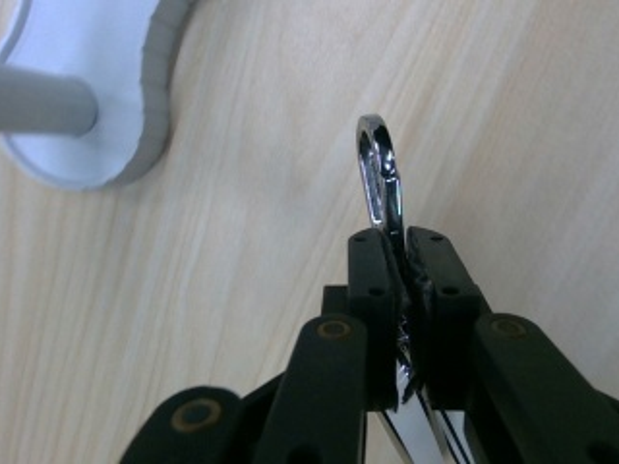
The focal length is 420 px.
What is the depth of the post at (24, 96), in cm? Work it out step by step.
True size ≈ 1.8 cm
Edges: (23, 132), (25, 71)
Apparent size = √((25 - 23)² + (132 - 71)²) = 61 px
Distance from the camera = focal length × true size / apparent size = 420 × 1.8 / 61 = 12.4 cm
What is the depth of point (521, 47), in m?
0.14
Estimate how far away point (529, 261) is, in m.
0.16
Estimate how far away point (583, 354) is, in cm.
16.2
